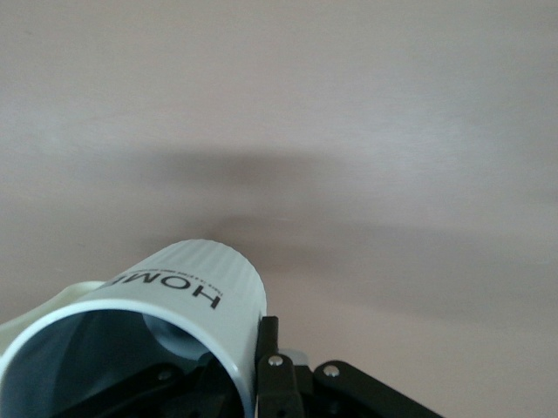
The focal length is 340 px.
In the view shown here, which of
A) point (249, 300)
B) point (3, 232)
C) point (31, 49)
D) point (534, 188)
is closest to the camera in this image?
point (249, 300)

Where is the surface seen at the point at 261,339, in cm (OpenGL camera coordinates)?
(-0.8, -5.2, -13.6)

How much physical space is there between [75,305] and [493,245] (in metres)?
0.314

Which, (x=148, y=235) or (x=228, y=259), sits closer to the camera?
(x=228, y=259)

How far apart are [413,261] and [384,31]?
19.9 cm

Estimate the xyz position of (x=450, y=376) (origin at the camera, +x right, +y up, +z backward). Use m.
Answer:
(0.162, -0.159, -0.320)

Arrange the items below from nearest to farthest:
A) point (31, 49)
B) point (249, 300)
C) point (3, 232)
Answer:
1. point (249, 300)
2. point (31, 49)
3. point (3, 232)

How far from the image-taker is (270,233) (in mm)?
316

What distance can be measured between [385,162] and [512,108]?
109 millimetres

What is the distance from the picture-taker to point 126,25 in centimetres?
29.8

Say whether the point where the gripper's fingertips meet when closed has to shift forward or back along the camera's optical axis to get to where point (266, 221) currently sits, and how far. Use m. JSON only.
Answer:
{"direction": "forward", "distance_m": 0.150}

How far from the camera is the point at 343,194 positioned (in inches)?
11.90

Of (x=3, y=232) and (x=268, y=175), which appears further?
(x=3, y=232)

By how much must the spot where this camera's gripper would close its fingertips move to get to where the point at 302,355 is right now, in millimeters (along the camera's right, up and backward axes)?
(31, -81, -161)

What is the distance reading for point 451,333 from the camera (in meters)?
0.312

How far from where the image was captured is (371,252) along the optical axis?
0.308 metres

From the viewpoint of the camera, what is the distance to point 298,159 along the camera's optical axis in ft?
0.988

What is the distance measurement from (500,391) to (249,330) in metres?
0.314

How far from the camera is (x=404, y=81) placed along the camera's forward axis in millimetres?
280

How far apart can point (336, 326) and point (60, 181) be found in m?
0.306

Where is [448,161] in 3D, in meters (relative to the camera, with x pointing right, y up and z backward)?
(0.143, 0.042, -0.287)

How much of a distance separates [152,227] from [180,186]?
0.051 meters

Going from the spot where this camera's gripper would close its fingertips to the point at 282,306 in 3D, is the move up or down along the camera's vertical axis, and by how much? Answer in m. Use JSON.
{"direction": "down", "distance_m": 0.034}

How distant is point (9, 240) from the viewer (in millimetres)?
350

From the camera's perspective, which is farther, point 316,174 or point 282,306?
point 282,306

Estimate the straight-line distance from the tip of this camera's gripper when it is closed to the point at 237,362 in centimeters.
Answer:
4.9

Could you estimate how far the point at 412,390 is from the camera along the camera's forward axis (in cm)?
32.6
